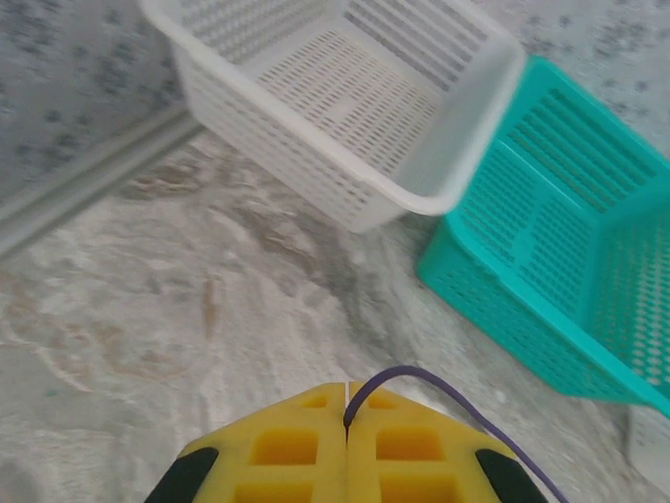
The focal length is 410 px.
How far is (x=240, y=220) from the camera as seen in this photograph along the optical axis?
1.122 feet

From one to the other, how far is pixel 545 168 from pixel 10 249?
57.7 centimetres

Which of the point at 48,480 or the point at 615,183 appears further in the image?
the point at 615,183

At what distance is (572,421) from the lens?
1.265 ft

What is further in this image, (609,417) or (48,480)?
(609,417)

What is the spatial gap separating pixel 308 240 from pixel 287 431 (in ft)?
0.961

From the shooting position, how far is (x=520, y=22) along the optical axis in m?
0.486

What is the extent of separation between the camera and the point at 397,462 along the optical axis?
6.0 centimetres

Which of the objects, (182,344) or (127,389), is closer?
(127,389)

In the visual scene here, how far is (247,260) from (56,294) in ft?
0.425

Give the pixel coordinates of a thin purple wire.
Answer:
(449, 389)

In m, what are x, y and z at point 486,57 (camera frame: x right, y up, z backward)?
(0.174, 0.232, -0.485)

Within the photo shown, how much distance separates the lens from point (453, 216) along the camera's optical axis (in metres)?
0.290

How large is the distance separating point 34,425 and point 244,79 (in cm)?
24.1

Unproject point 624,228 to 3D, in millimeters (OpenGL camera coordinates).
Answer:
(360, 29, -515)

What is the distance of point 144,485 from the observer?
236 millimetres

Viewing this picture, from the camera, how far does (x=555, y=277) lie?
18.43 inches

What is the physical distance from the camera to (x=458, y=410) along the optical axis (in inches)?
13.55
